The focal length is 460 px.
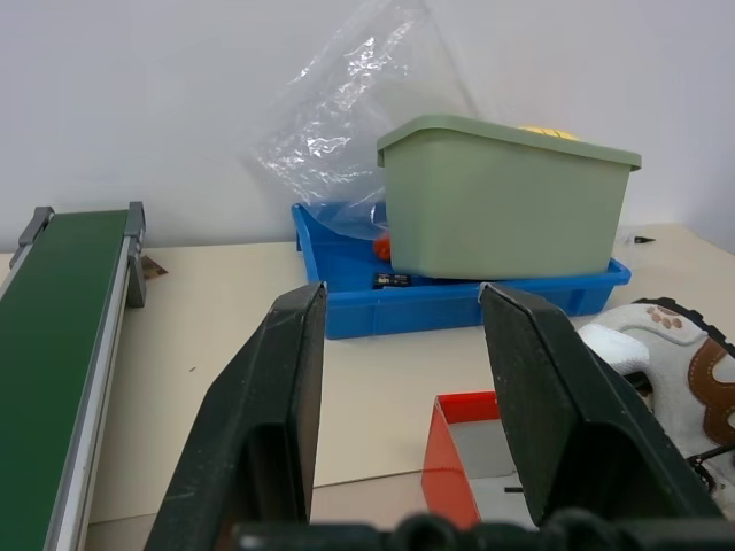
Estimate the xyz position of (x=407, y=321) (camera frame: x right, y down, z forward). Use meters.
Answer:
(0.041, 0.049, 0.460)

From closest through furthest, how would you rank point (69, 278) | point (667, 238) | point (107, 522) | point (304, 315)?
point (304, 315) → point (107, 522) → point (69, 278) → point (667, 238)

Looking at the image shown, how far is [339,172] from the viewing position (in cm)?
56.9

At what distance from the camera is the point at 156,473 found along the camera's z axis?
312mm

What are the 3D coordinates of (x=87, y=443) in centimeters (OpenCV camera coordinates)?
(-16.0, 9.8, 25.5)

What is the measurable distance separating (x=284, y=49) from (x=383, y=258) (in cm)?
27.6

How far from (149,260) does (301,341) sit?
555mm

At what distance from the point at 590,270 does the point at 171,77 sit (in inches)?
20.71

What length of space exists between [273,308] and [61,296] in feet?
1.26

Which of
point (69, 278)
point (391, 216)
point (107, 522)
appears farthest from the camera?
point (391, 216)

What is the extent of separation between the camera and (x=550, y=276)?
0.48 m

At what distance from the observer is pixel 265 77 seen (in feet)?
1.76

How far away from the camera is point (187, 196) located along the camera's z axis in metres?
0.57

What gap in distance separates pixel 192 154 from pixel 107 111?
0.10 m

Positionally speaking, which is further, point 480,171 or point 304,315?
point 480,171

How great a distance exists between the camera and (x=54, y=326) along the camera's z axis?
0.34m

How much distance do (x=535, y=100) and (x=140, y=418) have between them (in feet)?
2.00

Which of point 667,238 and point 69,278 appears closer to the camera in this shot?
point 69,278

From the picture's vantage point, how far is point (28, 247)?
17.57 inches

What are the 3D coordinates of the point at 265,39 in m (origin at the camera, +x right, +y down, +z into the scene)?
(-0.117, -0.272, 0.522)

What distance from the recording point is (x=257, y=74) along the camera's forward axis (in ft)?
1.75

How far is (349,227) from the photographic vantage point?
0.55m
